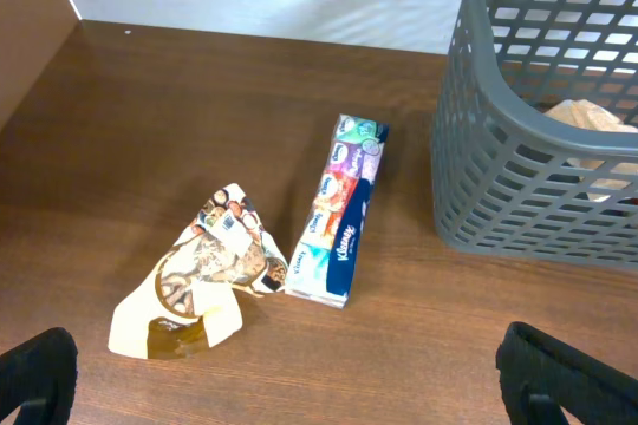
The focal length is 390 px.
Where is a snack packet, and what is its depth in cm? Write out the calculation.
Location: (176, 316)
Edge pixels: (147, 358), (261, 226)
Apparent size = sqrt((261 - 147)^2 + (358 - 226)^2) = 174 px
Real size: about 19.3 cm
Distance = focal length * real size / apparent size = 390 * 19.3 / 174 = 43.3 cm
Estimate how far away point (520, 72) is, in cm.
52.6
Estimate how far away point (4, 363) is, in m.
0.073
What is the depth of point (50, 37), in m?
0.690
